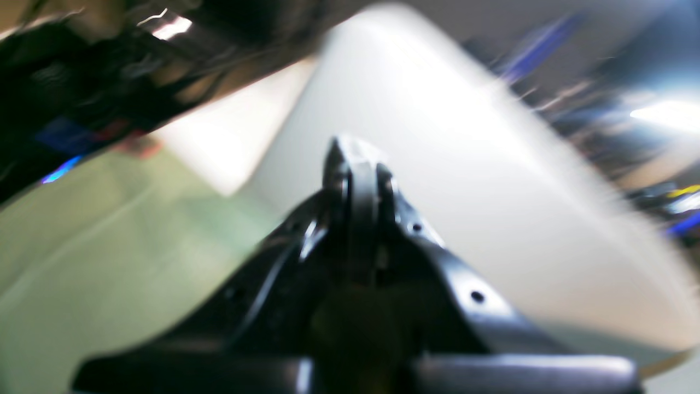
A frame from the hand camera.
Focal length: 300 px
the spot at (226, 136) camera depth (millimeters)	680
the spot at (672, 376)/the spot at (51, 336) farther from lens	spot at (672, 376)
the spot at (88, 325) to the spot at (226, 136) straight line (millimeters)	443
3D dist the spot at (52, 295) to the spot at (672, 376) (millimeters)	939
